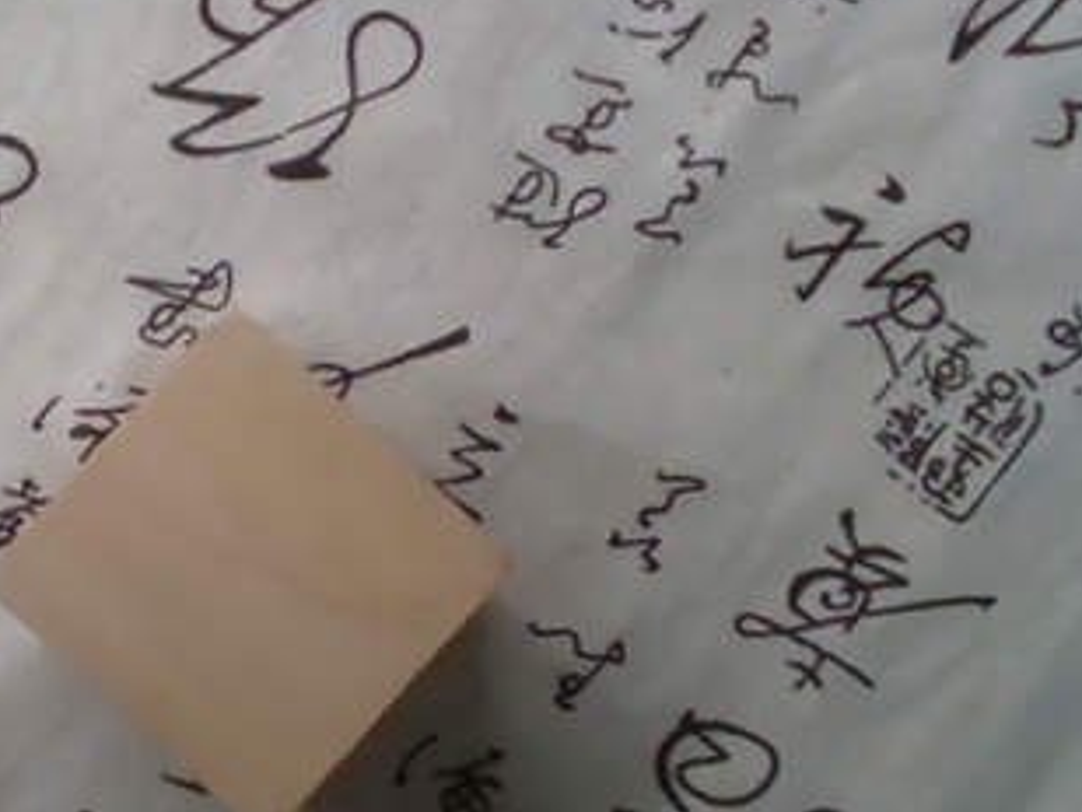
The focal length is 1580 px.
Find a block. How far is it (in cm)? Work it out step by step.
Position in the image: (250, 568)
Opposite edges: (106, 441), (391, 705)
Apparent size = √((391 − 106)² + (705 − 441)²) = 388 px
Actual size ≈ 6.1 cm
Depth = focal length × actual size / apparent size = 1580 × 6.1 / 388 = 24.8 cm
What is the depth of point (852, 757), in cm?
31.0
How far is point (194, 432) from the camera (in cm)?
24.6
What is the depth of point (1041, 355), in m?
0.32
